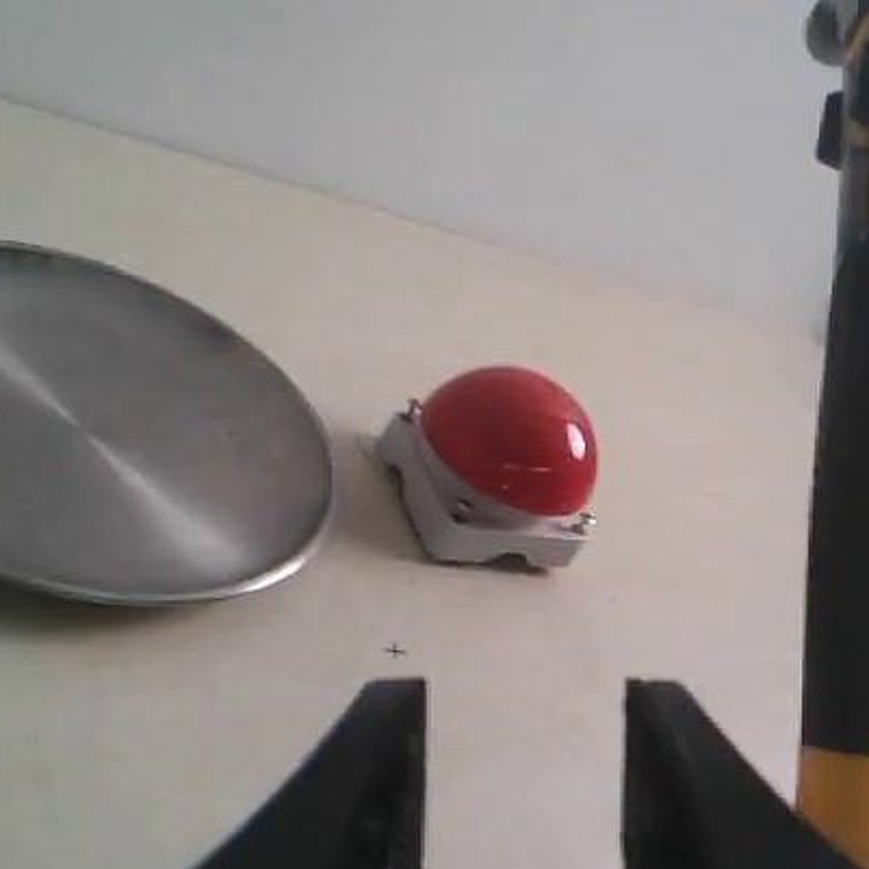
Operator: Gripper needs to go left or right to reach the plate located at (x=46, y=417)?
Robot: left
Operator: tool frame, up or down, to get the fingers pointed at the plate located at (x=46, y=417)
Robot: down
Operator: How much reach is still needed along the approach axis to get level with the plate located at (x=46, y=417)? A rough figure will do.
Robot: around 29 centimetres
